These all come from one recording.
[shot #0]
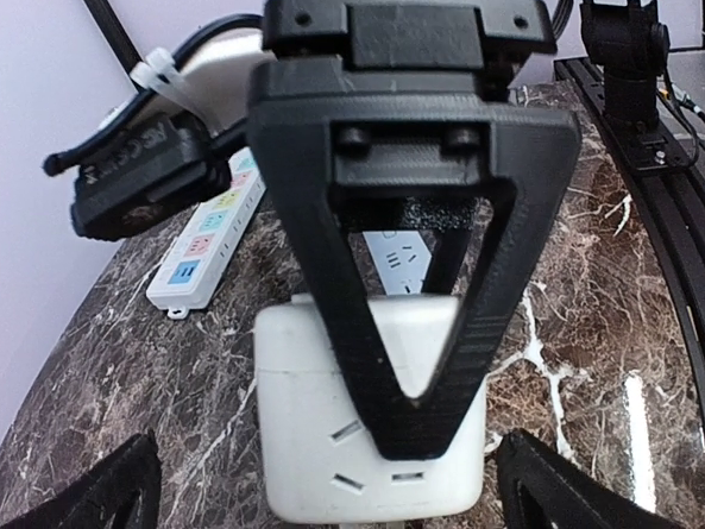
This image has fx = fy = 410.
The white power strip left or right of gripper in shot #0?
left
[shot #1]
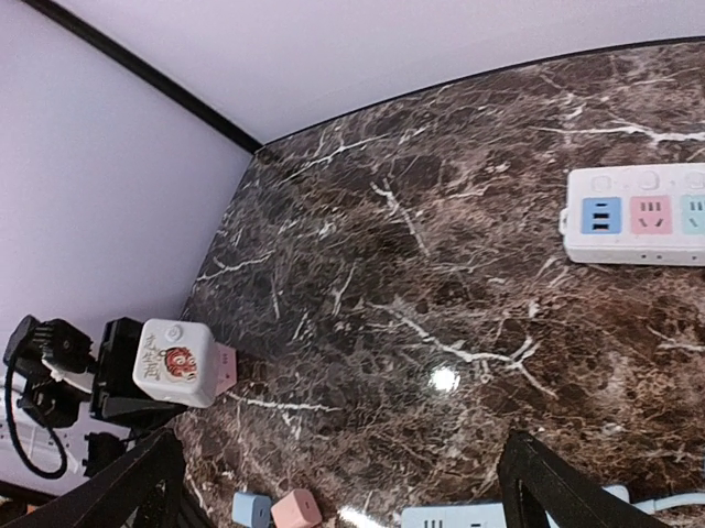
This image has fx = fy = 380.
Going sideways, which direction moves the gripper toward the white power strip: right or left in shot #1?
right
